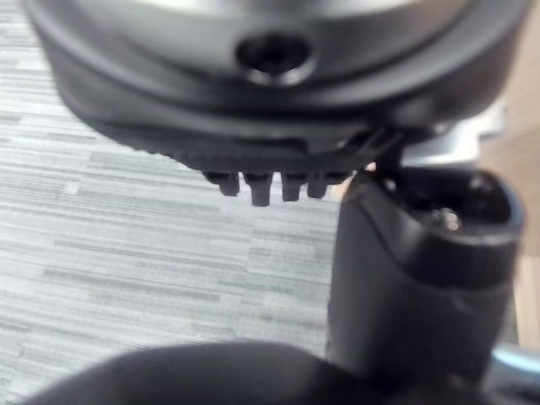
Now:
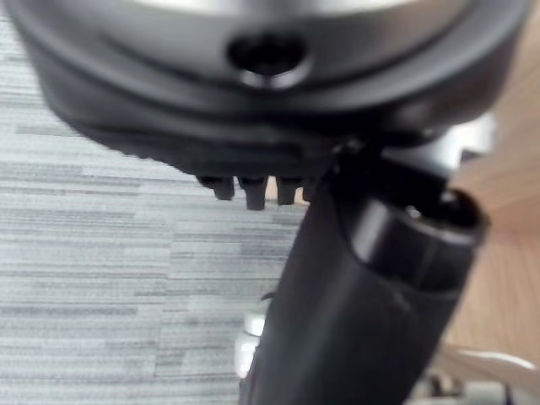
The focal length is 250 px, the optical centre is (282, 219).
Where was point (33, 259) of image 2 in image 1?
[137, 241]
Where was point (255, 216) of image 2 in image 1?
[330, 220]
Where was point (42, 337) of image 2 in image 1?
[141, 310]
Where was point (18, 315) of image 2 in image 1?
[123, 288]
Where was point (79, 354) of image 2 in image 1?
[170, 330]
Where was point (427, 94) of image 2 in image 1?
on the gripper
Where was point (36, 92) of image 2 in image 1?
hidden
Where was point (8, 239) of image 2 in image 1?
[117, 222]
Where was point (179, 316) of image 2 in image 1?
[255, 310]
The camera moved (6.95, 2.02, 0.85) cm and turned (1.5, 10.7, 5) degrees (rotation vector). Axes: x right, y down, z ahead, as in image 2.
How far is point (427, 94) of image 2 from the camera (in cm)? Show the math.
Match in image 1: it moves with the camera, so can't triangulate
Estimated depth ≈ 4.2 cm
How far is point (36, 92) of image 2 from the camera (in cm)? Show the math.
Match in image 1: hidden, so can't triangulate
Estimated depth ≈ 61.3 cm
